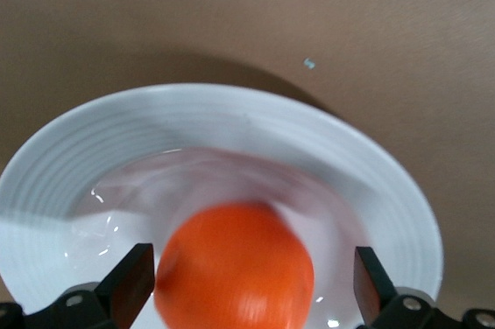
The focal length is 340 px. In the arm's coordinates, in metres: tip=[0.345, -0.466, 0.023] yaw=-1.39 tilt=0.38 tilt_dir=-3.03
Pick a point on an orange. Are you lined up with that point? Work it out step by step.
Orange: at (234, 274)
Going straight down, the gripper lands at: (254, 264)
Error right in the image ≈ -0.005 m
Error up in the image ≈ 0.017 m (as if seen from straight overhead; perspective puts the point's pixel below the landing spot)
Image right, in the arm's axes = (cos(yaw), sin(yaw)) = (cos(-1.39), sin(-1.39)) = (0.180, -0.984)
Image up, in the arm's axes = (-sin(yaw), cos(yaw)) = (0.984, 0.180)
Move = error right × image right + error up × image up = -0.005 × (0.180, -0.984) + 0.017 × (0.984, 0.180) = (0.016, 0.008) m
New position = tip + move = (0.345, -0.466) + (0.016, 0.008) = (0.361, -0.458) m
Length of the move = √(0.016² + 0.008²) = 0.018 m
Lined up (within 0.02 m)? 0.018 < 0.02, so yes
